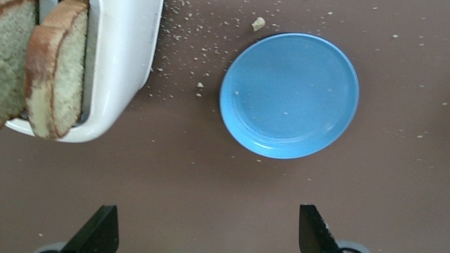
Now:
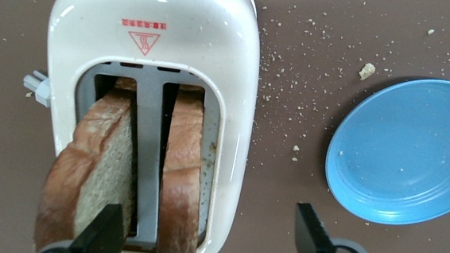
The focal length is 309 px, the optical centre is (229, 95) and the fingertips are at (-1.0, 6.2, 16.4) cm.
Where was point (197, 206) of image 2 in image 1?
[57, 47]
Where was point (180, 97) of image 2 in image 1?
out of view
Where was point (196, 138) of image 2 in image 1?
[72, 14]
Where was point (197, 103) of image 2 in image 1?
[84, 0]
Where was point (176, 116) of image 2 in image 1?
[62, 2]
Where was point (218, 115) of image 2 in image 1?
[98, 10]
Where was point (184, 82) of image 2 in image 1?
out of view
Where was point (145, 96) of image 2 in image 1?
out of view
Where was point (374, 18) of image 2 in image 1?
out of view
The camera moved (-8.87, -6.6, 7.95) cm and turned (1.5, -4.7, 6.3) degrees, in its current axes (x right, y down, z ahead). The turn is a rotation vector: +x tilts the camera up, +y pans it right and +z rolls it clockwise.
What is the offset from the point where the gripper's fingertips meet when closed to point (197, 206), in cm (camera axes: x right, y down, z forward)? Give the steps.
In image 1: (57, 47)
Lens distortion: small
Without the rotation = (57, 47) rotated by (-1.5, 4.7, -6.3) degrees = (86, 74)
Parallax in y = 74 - 206 = -132 px
Pixels from centre = 74 - 95 = -21 px
Depth = (focal length * move down - pixels from centre * move ahead) / parallax = (309 * (-6.6) - (-21) * 7.95) / (-132) = (-2039.4 - (-166.95)) / (-132) = -1872.45 / (-132) = 14.2 cm
Right of the camera = (x - centre x) * depth / focal length = (197 - 229) * 14.2 / 309 = -1.5 cm
Down from the camera = (y - centre y) * depth / focal length = (206 - 95) * 14.2 / 309 = 5.1 cm
Offset = (right, down, depth) - fingertips = (-1.5, 5.1, 14.2) - (-1.0, 6.2, 16.4) = (-0.5, -1.1, -2.2) cm
Between the fingers? maybe
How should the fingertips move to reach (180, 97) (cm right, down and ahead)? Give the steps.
In image 1: out of view, so can't triangulate
Estimated depth: about 19.2 cm
Right of the camera = (x - centre x) * depth / focal length = (180 - 229) * 19.2 / 309 = -3.0 cm
Down from the camera = (y - centre y) * depth / focal length = (97 - 95) * 19.2 / 309 = 0.1 cm
Offset = (right, down, depth) - fingertips = (-3.0, 0.1, 19.2) - (-1.0, 6.2, 16.4) = (-2.0, -6.1, 2.8) cm
Between the fingers? no
